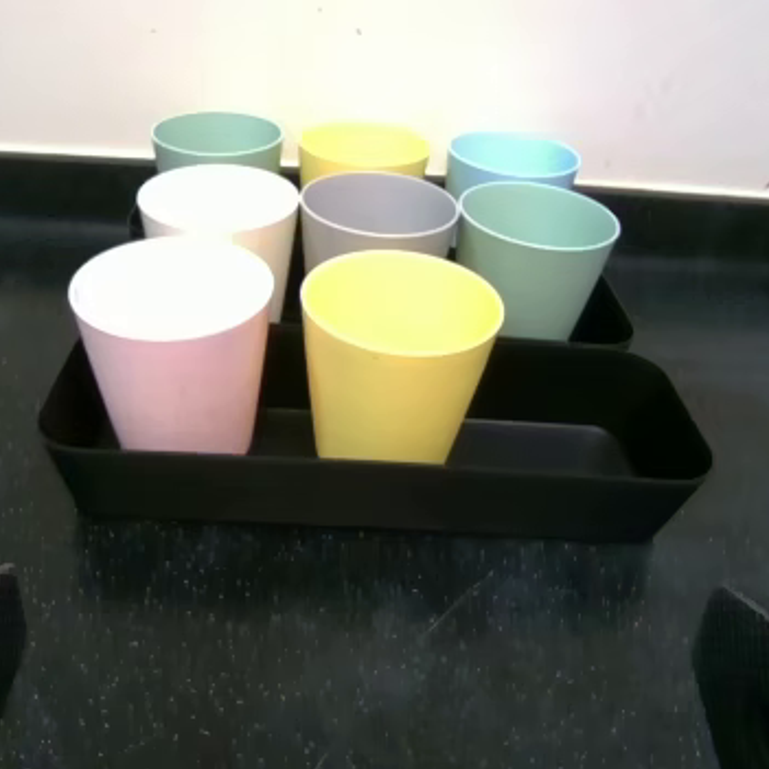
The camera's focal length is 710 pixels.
Query: need width of the pink cup at (169,294)
In millimetres, please. Leave out the unit.
Result: 64
Query: Using depth, how far is the black tray at (572,439) from the pink cup at (169,294) (millimetres)? Leave out the unit.
Result: 199
